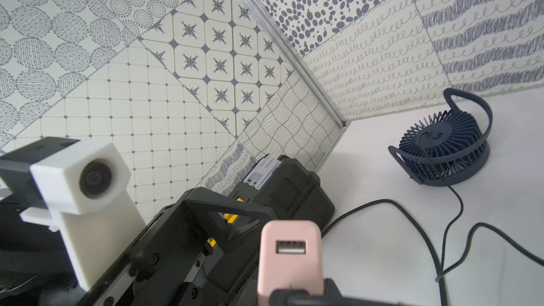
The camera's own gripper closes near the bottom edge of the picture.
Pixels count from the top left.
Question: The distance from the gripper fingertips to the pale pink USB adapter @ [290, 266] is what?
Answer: The gap is 2.7 cm.

